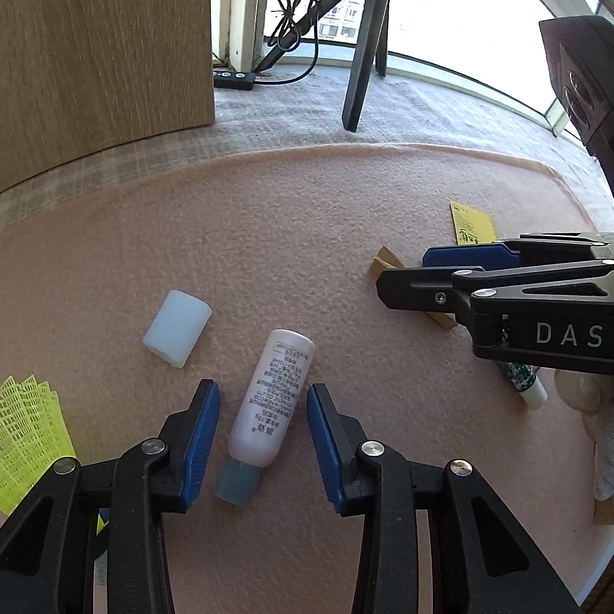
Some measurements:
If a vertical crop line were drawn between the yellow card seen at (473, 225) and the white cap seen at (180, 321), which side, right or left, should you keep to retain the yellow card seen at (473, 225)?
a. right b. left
a
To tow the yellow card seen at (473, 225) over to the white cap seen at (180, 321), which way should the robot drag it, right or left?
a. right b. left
b
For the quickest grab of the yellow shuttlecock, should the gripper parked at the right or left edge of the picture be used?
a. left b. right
a
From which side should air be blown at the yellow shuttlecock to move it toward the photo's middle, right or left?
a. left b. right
a
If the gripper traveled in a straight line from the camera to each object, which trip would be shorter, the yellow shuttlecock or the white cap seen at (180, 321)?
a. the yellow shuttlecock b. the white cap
a
